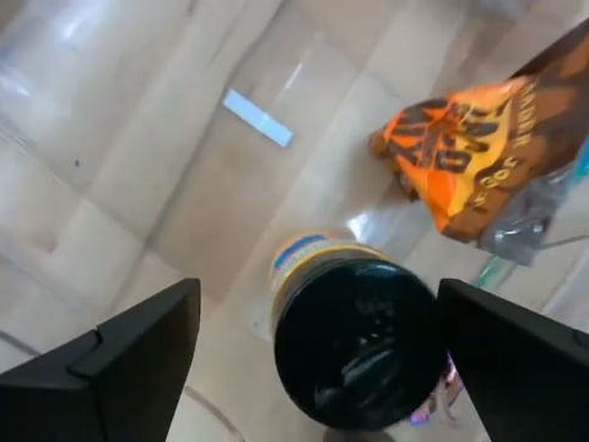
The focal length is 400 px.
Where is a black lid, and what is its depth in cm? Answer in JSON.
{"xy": [354, 330], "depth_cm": 9.6}
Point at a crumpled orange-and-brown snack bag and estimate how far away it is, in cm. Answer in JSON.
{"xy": [493, 120], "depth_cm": 13.1}
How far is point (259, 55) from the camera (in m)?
0.208
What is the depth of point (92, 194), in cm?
20.2
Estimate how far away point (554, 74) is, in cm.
11.7
